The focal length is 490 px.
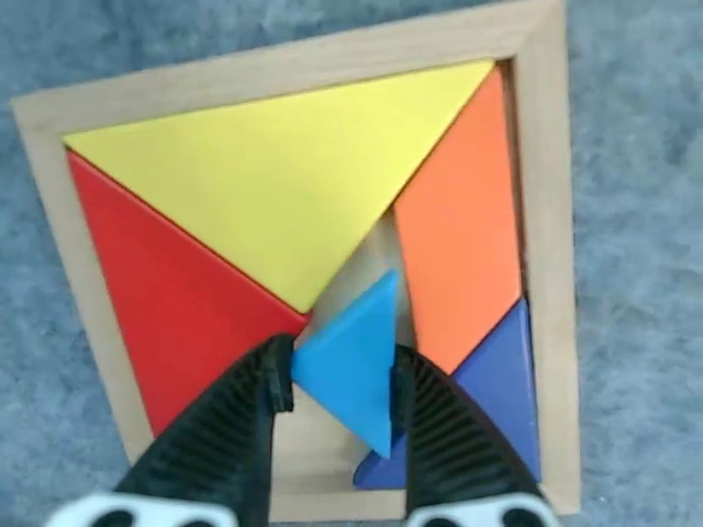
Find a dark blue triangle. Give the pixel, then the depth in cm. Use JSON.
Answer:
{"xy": [494, 384], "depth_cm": 11.8}

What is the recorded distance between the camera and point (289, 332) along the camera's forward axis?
0.384 ft

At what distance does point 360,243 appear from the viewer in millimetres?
117

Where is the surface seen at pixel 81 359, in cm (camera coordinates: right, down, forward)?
(-7.9, 2.7, 13.9)

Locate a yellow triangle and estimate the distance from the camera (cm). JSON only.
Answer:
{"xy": [286, 187], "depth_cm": 10.8}

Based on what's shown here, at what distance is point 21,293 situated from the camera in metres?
0.135

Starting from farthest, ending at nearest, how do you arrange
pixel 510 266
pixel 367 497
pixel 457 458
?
pixel 367 497 > pixel 510 266 > pixel 457 458

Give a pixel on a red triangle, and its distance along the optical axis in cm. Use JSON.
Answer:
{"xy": [176, 296], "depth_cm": 11.8}

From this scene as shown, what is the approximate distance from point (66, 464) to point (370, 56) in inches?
5.79

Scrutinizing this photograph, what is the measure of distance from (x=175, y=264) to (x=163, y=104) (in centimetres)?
3.5

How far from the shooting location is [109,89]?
4.23 inches

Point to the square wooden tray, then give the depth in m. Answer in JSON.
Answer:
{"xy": [297, 60], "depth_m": 0.101}

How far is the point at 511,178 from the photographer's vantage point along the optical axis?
10.5cm

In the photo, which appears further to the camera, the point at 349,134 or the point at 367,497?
the point at 367,497

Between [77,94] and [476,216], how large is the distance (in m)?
0.091

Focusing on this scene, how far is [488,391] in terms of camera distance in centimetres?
11.8

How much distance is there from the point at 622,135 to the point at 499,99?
0.095ft

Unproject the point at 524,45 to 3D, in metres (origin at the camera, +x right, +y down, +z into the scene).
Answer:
(0.031, -0.042, 0.096)

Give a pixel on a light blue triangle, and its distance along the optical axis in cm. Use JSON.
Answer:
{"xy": [354, 379], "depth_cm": 11.4}

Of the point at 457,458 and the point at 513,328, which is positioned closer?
the point at 457,458

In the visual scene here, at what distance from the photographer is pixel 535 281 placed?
110mm

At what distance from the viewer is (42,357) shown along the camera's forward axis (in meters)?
0.140
